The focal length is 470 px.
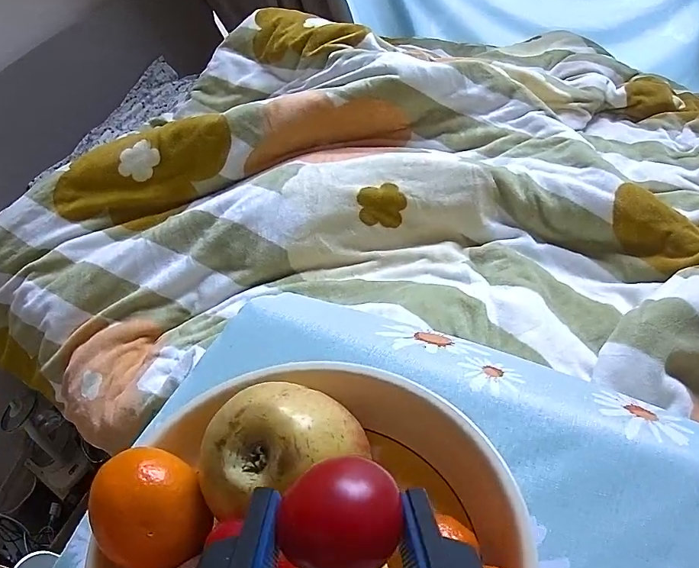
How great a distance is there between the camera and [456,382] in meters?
0.233

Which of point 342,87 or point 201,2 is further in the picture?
point 201,2

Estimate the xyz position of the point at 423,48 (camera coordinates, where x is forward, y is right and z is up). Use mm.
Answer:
(1050, 180, 592)

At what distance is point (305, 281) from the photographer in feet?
1.954

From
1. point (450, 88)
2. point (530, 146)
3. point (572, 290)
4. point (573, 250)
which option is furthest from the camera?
point (450, 88)

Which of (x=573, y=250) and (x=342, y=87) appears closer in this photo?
(x=573, y=250)

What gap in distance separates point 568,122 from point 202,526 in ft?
2.713

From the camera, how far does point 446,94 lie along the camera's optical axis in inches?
27.93

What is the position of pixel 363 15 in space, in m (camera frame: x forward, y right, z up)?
(1.284, 0.048, 0.842)

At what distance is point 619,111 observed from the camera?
0.750 m

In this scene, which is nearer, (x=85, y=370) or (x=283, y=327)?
(x=283, y=327)

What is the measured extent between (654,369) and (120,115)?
1197mm

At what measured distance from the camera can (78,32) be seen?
3.187 feet

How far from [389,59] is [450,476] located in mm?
695

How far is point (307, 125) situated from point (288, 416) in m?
0.626

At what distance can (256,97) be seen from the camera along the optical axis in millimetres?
862

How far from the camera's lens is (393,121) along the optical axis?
0.720 metres

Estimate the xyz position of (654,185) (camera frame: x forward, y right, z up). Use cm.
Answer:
(58.6, 44.8, 17.1)

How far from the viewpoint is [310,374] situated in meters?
0.214

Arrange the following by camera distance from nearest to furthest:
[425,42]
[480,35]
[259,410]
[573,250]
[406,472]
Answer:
[259,410]
[406,472]
[573,250]
[425,42]
[480,35]

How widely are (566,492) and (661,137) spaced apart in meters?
0.774

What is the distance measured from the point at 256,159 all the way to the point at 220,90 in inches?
10.94

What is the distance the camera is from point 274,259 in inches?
24.25
